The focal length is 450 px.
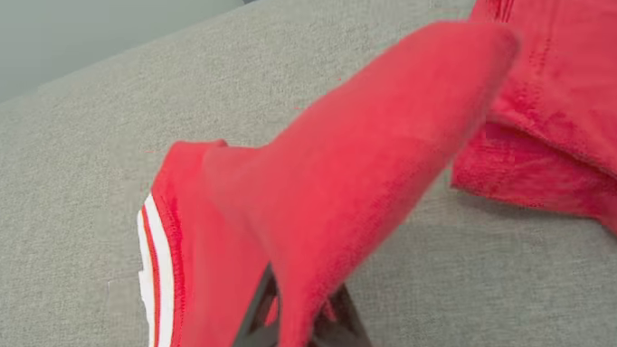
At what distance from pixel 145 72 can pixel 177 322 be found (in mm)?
227

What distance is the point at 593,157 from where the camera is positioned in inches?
6.72

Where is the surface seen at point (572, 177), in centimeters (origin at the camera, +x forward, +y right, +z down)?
(18.2, 10.4, 0.2)

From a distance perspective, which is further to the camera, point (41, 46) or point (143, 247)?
point (41, 46)

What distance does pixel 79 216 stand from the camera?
1.006 ft

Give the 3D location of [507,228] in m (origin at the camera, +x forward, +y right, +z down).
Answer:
(0.207, 0.091, 0.025)

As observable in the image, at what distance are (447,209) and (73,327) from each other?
0.767 feet

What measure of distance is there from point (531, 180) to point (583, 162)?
0.019m

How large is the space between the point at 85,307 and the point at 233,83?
0.588 ft

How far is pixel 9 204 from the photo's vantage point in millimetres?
346

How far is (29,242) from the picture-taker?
0.315 m

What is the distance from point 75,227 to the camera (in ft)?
0.996

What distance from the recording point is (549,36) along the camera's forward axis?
192 millimetres

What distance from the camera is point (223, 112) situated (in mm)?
305

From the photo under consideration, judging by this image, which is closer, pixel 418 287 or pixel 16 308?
pixel 418 287

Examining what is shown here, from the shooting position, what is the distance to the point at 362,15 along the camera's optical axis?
1.006 feet

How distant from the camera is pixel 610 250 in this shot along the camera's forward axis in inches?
7.49

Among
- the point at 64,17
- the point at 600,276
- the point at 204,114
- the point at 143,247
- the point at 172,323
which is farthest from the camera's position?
the point at 64,17

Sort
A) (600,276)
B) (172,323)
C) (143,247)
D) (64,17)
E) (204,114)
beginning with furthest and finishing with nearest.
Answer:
(64,17) → (204,114) → (143,247) → (172,323) → (600,276)

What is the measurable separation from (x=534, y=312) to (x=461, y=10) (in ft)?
0.578

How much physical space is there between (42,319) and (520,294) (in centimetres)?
28.6

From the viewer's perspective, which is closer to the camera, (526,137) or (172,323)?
(526,137)

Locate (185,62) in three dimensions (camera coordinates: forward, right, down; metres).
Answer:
(0.353, -0.096, -0.085)
